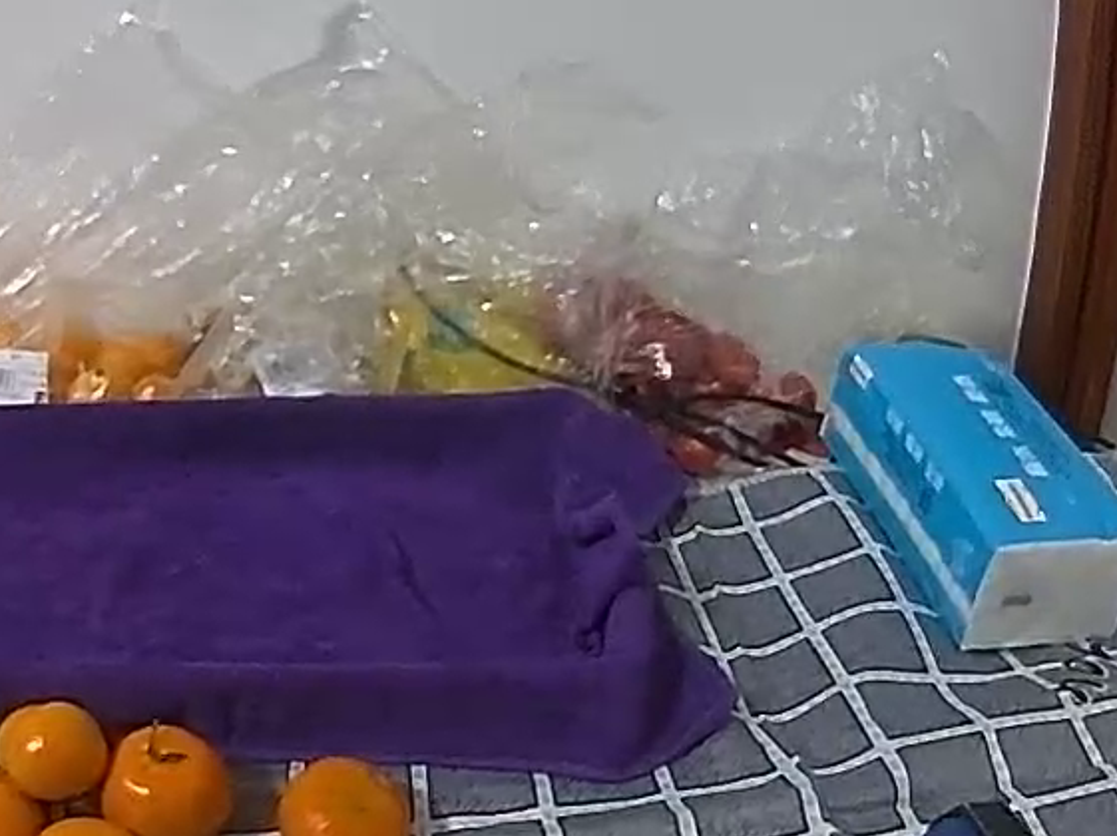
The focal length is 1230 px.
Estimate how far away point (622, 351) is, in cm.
61.7
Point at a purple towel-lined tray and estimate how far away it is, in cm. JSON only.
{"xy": [263, 576], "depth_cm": 52.5}
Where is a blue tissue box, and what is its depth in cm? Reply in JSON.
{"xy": [1016, 540], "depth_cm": 42.6}
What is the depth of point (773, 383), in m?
0.61
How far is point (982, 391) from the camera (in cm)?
50.9
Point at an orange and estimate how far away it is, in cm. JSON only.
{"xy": [341, 819], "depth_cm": 37.3}
